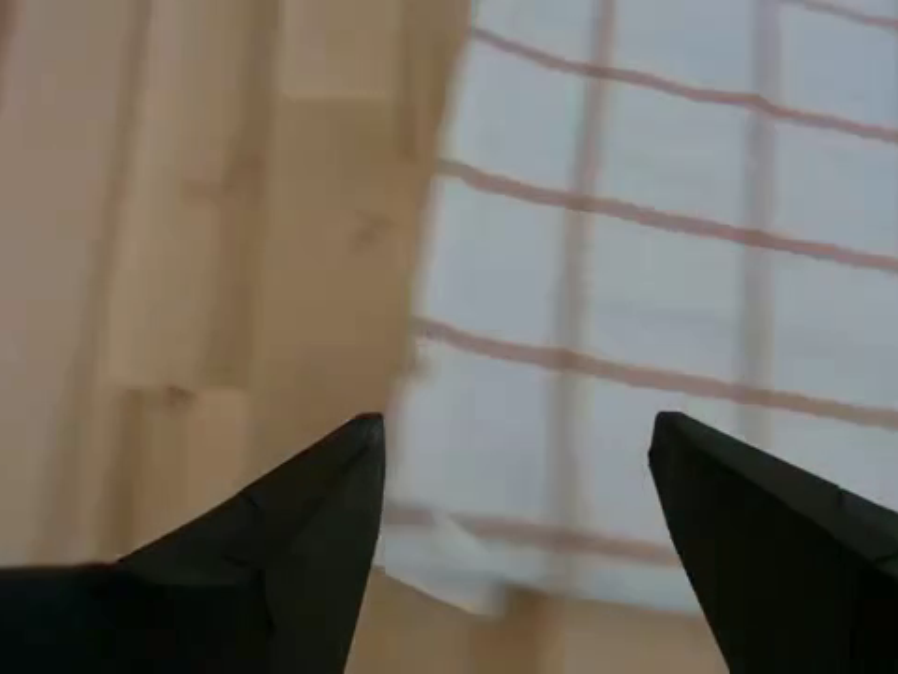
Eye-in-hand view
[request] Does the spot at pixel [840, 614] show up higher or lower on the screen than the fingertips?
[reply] lower
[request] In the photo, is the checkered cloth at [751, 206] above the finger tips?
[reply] yes
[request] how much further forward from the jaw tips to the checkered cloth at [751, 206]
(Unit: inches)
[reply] 5.3
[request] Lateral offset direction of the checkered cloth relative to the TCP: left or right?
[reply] right
